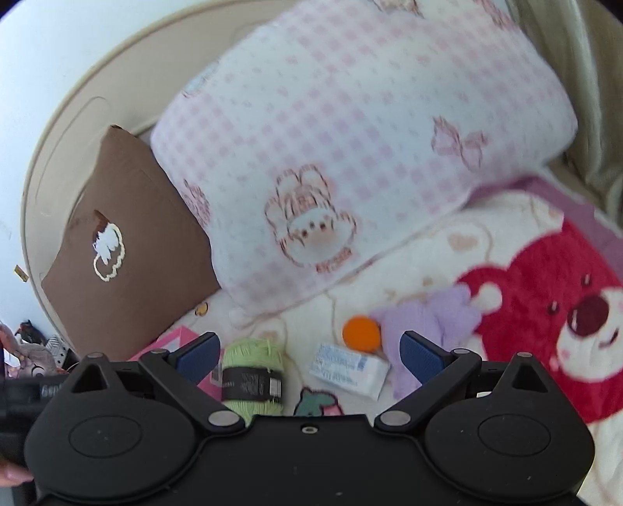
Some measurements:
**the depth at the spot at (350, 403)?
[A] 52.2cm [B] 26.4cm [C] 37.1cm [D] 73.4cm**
[B]

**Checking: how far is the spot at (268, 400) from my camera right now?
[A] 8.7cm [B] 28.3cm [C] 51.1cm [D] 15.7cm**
[B]

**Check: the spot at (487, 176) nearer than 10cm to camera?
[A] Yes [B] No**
[B]

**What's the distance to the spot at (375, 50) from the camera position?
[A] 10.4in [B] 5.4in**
[A]

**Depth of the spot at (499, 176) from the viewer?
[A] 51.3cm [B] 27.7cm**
[B]

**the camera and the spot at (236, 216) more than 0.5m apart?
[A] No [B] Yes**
[A]

